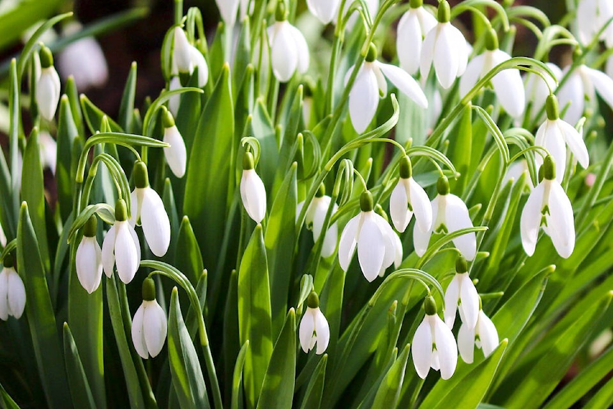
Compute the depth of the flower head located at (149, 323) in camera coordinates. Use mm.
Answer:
359 mm
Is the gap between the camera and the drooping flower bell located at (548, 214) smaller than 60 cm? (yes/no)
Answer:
yes
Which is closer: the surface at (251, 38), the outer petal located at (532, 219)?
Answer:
the outer petal located at (532, 219)
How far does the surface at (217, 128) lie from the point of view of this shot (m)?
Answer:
0.435 m
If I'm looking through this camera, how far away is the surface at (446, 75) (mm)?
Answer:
380 mm
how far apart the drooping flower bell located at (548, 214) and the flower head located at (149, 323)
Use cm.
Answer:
13.2 cm
